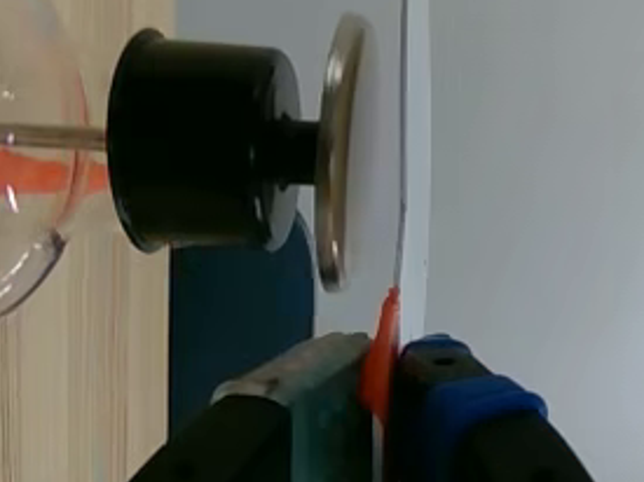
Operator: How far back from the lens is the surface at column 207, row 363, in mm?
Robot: 610 mm.
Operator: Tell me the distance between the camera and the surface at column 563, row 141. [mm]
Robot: 1337 mm.
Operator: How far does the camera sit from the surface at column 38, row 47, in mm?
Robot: 398 mm.
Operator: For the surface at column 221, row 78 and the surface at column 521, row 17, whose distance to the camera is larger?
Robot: The surface at column 521, row 17.
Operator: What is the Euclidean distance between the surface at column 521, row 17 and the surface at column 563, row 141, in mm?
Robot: 235 mm.
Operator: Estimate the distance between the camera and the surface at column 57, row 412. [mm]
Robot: 417 mm.
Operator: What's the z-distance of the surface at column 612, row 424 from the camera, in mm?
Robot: 1983 mm.
